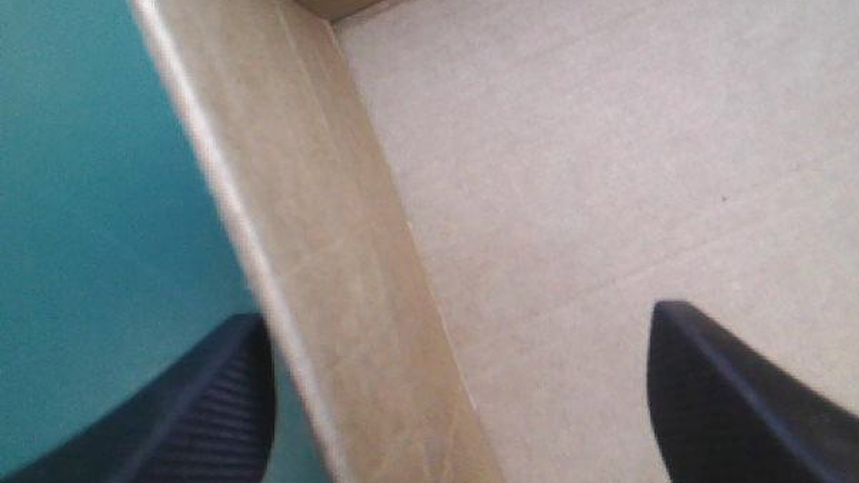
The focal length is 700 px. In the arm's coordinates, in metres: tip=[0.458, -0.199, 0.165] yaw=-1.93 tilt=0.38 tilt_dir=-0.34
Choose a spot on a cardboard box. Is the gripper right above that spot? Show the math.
Cardboard box: pixel (503, 106)
Spot straight below the gripper: (460, 285)
Error right in the image ≈ 0.014 m
Error up in the image ≈ 0.052 m
Image right, in the arm's axes = (cos(yaw), sin(yaw)) = (cos(-1.93), sin(-1.93)) = (-0.352, -0.936)
Image up, in the arm's axes = (-sin(yaw), cos(yaw)) = (0.936, -0.352)
Move = error right × image right + error up × image up = 0.014 × (-0.352, -0.936) + 0.052 × (0.936, -0.352) = (0.044, -0.031) m
New position = tip + move = (0.458, -0.199) + (0.044, -0.031) = (0.502, -0.230) m
Distance to move = √(0.044² + (-0.031)²) = 0.054 m
Lined up (within 0.02 m)? 0.054 ≥ 0.02, so no
